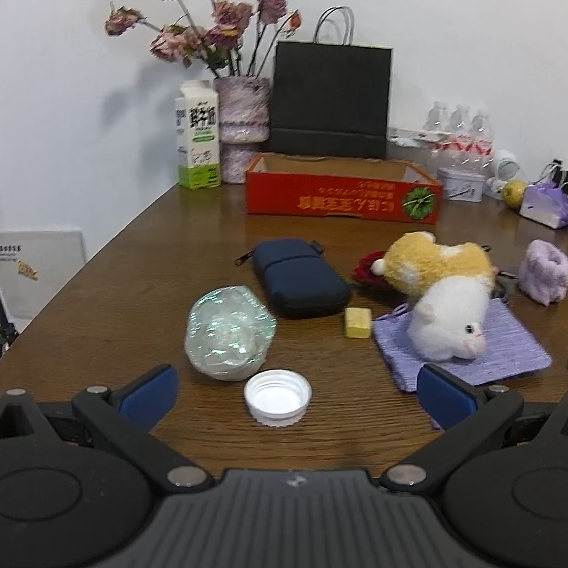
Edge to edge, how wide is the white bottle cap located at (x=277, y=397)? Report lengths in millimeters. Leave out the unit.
42
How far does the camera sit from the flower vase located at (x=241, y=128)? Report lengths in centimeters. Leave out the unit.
75.0
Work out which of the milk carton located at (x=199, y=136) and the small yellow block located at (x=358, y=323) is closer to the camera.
small yellow block
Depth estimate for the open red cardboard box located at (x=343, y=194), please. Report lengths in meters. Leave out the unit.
0.590
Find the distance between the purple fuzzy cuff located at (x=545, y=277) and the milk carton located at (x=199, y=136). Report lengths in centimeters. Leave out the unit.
67.1
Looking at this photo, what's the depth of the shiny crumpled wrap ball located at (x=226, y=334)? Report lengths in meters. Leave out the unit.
0.232
